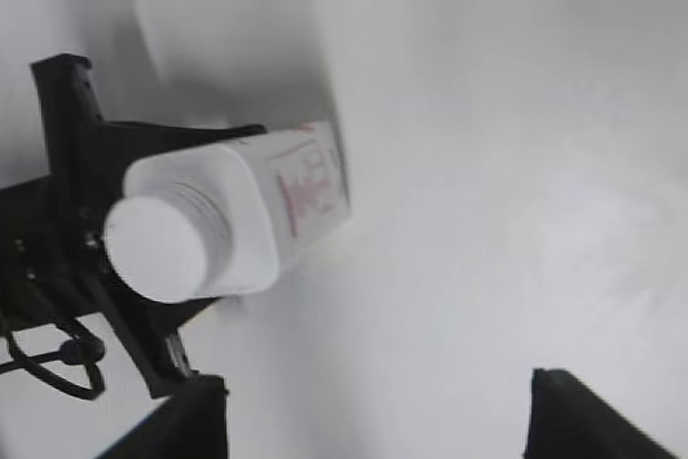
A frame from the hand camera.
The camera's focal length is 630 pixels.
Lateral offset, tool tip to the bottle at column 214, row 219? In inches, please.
Left 2.1in

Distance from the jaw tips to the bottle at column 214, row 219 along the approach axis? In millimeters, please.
Approximately 110mm

